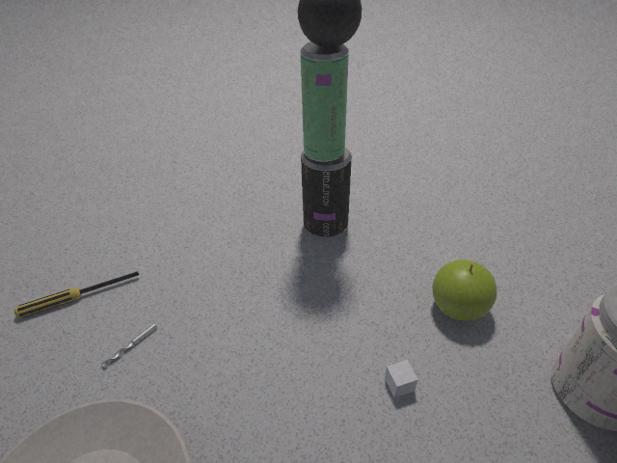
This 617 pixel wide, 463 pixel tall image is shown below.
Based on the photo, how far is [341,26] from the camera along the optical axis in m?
0.433

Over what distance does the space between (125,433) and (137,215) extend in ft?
1.137

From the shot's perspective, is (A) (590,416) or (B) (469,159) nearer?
(A) (590,416)

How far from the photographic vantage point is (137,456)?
0.405 metres

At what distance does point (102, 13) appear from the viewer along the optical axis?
145.6 centimetres

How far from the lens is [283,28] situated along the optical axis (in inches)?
51.17

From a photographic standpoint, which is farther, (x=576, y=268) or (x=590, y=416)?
(x=576, y=268)

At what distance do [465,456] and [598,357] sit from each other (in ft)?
0.483

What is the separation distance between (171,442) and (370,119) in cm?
68.5

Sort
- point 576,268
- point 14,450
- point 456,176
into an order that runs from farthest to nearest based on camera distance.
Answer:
point 456,176 → point 576,268 → point 14,450

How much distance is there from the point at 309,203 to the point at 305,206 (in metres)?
0.018

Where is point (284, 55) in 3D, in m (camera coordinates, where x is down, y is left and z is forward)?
(-0.460, 0.062, 1.141)

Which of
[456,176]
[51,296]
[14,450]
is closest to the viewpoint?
[14,450]

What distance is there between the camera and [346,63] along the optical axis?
0.475 m

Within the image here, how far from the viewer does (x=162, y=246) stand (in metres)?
0.619

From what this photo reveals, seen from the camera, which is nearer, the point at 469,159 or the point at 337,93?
the point at 337,93

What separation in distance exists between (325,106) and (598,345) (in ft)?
1.156

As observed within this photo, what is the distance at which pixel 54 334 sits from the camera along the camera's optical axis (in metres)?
0.513

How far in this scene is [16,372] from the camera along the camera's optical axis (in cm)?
47.7

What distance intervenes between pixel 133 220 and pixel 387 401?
0.451m

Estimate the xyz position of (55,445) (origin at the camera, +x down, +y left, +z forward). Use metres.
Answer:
(0.199, 0.235, 0.406)

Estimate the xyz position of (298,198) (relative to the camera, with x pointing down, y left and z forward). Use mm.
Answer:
(-53, 16, 694)

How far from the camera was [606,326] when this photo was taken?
14.49 inches
